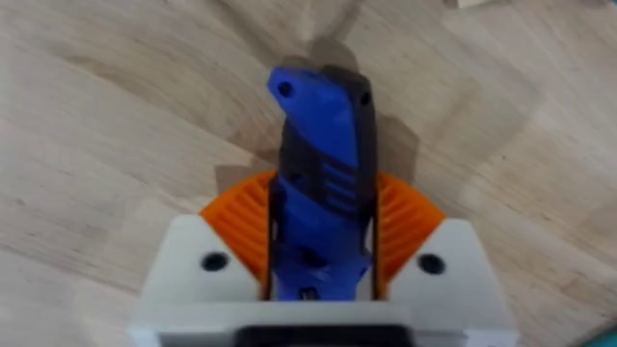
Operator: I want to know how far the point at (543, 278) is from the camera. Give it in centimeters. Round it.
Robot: 25
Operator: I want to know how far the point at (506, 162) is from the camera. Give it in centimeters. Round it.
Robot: 20
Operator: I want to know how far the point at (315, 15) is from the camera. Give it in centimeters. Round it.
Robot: 16
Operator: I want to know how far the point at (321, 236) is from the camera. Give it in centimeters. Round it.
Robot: 18
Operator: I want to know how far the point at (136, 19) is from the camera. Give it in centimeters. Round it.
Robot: 16
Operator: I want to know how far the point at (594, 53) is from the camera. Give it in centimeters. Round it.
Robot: 17
